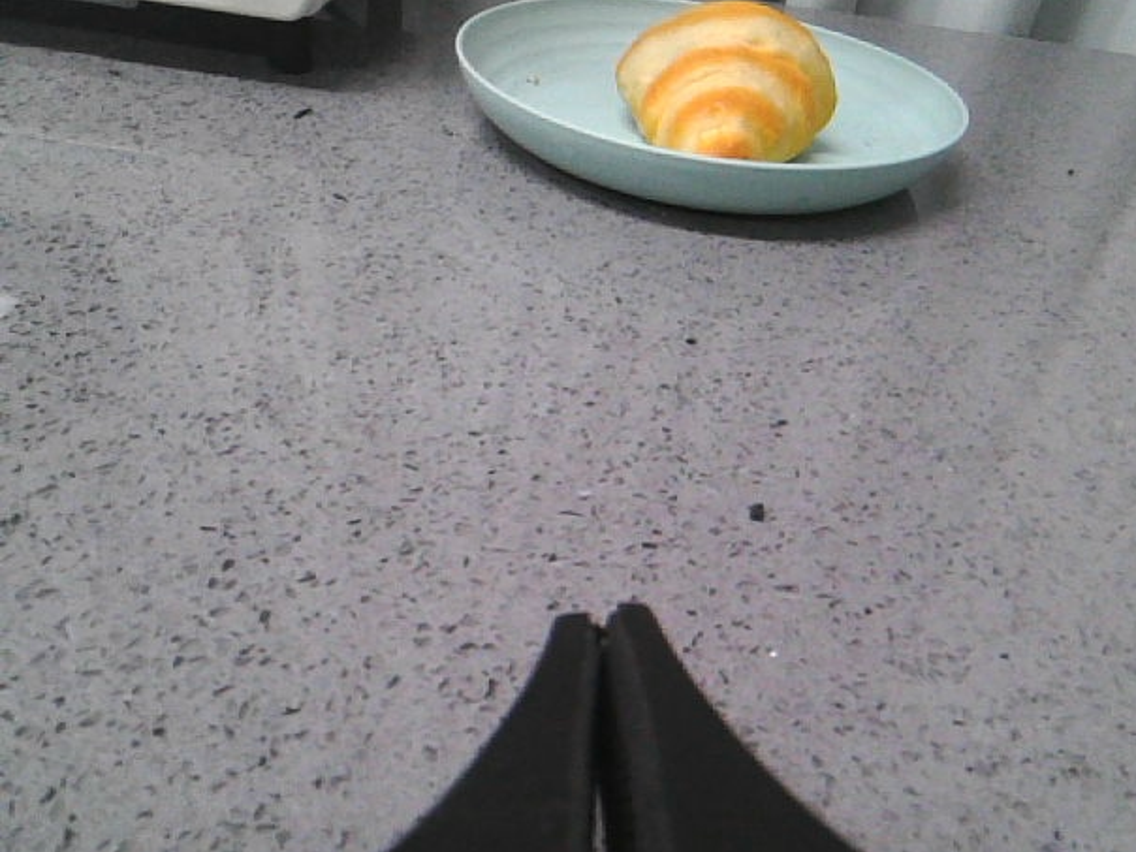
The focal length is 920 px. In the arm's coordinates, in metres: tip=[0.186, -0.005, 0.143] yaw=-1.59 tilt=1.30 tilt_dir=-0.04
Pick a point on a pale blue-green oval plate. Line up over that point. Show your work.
Pale blue-green oval plate: pixel (544, 74)
Spot straight below the gripper: (595, 836)
Error right in the picture ≈ -0.021 m
Error up in the picture ≈ 0.343 m
Picture right, in the arm's axes = (cos(yaw), sin(yaw)) = (cos(-1.59), sin(-1.59)) = (-0.019, -1.000)
Picture up, in the arm's axes = (-sin(yaw), cos(yaw)) = (1.000, -0.019)
Move = error right × picture right + error up × picture up = -0.021 × (-0.019, -1.000) + 0.343 × (1.000, -0.019) = (0.343, 0.014) m
Target = tip + move = (0.186, -0.005) + (0.343, 0.014) = (0.529, 0.009) m
Length of the move = √(0.343² + 0.014²) = 0.343 m
Lined up before moving (within 0.02 m)? 0.343 ≥ 0.02, so no
